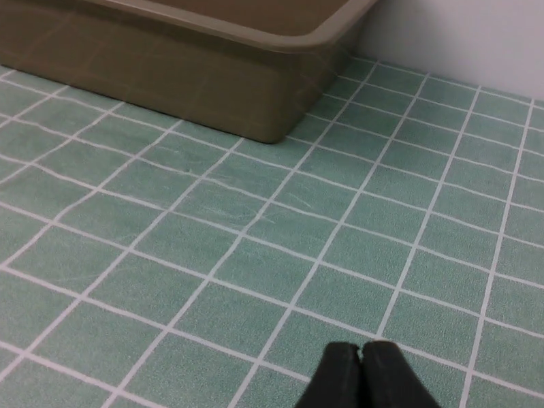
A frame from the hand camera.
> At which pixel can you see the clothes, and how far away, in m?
not visible
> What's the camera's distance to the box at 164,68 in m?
0.434
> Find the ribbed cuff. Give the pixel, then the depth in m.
no ribbed cuff visible
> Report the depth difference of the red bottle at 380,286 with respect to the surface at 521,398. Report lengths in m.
not visible
